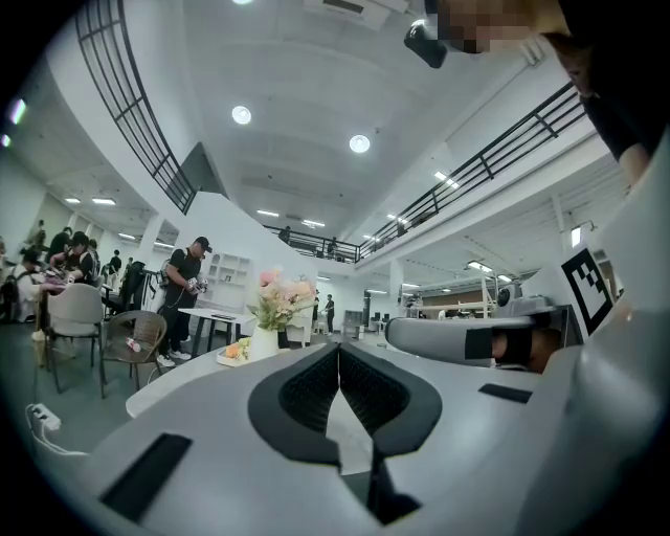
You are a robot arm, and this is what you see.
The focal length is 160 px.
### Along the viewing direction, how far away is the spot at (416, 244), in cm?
Close to 303.3 cm.

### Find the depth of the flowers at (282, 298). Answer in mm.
Depth: 329 mm.

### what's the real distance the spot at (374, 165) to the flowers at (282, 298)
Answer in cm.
~508.1 cm

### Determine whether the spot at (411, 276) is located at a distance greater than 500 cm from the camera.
No

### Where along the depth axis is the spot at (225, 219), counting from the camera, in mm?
Around 3173 mm.

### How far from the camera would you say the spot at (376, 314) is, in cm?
About 559.4 cm.

